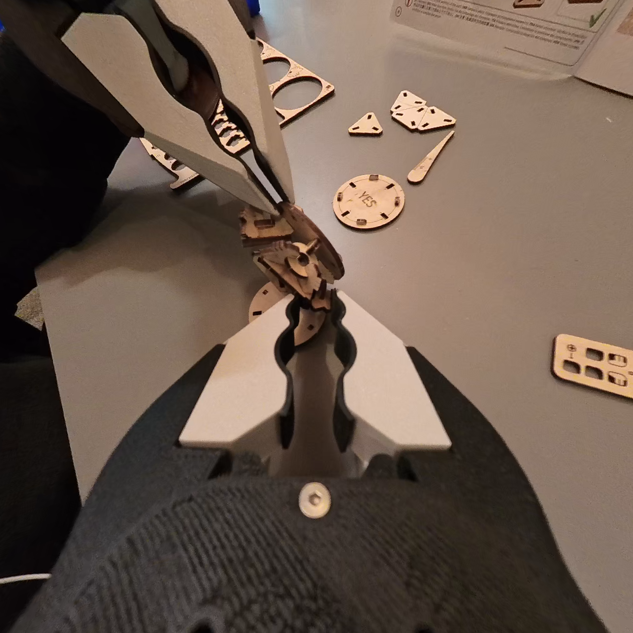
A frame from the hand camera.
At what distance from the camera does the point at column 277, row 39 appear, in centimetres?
32.2
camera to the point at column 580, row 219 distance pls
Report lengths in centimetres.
16.8
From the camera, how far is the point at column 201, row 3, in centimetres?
10.5
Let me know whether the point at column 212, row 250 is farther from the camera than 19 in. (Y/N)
N
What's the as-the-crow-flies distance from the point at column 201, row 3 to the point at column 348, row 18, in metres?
0.317
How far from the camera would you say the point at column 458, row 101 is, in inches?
9.0
